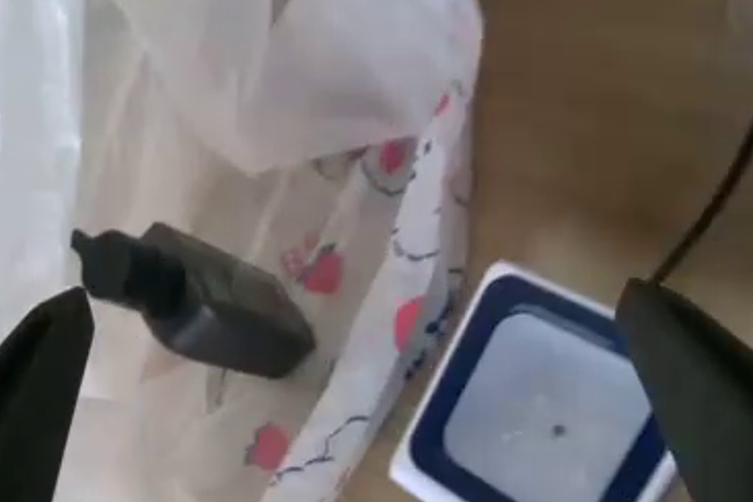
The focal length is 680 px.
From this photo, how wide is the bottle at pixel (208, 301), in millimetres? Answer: 56
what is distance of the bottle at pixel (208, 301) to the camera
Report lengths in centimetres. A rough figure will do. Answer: 31
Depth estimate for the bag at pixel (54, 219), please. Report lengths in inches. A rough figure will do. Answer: 11
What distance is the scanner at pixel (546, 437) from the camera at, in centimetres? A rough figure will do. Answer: 26
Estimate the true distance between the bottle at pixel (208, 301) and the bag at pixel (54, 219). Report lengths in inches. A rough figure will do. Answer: 3
